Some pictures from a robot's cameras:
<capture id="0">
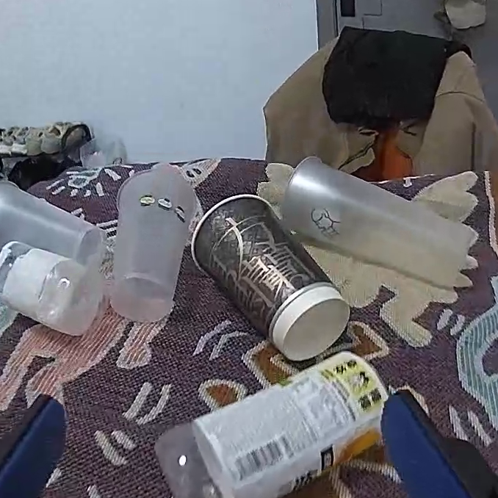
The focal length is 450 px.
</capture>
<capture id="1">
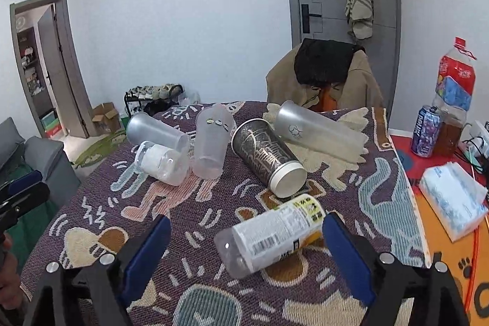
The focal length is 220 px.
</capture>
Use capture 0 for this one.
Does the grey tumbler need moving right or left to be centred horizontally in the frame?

right

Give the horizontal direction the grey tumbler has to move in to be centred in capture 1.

right

